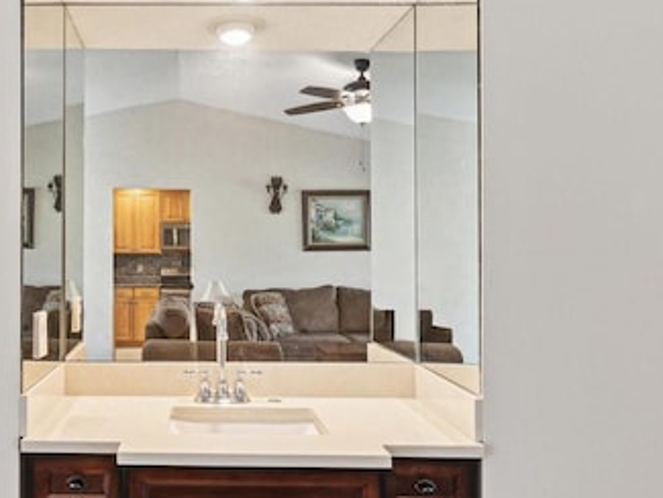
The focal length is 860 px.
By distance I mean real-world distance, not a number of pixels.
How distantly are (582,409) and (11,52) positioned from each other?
1684 millimetres

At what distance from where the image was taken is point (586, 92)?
7.16 ft

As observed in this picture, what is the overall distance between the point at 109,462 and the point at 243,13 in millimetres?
1483

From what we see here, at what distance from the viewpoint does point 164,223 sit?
286cm

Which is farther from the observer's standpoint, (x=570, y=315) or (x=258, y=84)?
(x=258, y=84)

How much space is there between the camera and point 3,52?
6.98ft

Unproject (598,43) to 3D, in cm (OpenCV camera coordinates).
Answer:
(67, -51, 218)

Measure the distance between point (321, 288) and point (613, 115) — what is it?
113 centimetres

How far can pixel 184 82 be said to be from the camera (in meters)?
2.90

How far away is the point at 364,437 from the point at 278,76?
128 centimetres

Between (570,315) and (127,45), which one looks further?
(127,45)

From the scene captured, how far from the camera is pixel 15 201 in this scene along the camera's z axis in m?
2.14

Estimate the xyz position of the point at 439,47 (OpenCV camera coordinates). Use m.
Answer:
(0.32, -0.59, 2.55)

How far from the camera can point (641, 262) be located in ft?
7.17

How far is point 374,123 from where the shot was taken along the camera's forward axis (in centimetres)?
293

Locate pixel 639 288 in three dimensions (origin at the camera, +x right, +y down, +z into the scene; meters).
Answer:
(0.77, 0.10, 2.19)

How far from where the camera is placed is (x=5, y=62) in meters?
2.13

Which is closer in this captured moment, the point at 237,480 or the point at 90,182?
the point at 237,480

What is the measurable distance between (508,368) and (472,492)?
12.6 inches

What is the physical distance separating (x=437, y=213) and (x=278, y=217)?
0.57m

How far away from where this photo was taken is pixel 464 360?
237 centimetres
